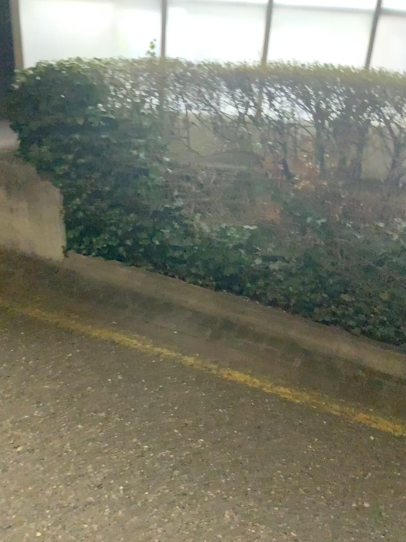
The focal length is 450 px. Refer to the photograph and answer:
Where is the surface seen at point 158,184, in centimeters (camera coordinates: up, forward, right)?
(53, 294, -28)

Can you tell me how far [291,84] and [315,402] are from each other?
63.6 inches

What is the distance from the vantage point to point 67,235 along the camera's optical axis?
3389mm

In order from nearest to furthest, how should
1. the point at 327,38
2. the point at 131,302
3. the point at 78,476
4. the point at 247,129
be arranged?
1. the point at 78,476
2. the point at 247,129
3. the point at 131,302
4. the point at 327,38

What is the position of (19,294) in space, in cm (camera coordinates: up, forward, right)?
(-19, 291, -119)

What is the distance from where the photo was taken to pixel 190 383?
229cm

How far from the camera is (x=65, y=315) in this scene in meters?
2.74

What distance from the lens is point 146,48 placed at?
10.8 feet

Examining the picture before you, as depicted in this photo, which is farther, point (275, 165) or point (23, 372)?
point (275, 165)

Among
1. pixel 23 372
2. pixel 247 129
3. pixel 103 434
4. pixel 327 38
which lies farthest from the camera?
pixel 327 38

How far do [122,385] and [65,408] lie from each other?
30 cm

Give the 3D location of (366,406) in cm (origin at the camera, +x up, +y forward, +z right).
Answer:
(-71, 226, 82)

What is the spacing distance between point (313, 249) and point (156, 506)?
1.67 meters

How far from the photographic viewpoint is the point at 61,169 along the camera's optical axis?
3.14 metres

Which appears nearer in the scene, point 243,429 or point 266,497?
point 266,497

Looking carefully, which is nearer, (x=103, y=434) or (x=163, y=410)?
(x=103, y=434)

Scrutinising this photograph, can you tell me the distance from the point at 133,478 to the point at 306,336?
1405 millimetres

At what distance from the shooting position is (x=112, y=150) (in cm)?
290

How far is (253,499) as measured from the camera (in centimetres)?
170

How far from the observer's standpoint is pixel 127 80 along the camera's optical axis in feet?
8.67

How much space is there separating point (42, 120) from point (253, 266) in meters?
1.78

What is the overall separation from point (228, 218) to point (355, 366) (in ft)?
3.88

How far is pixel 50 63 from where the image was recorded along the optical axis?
2.96 meters
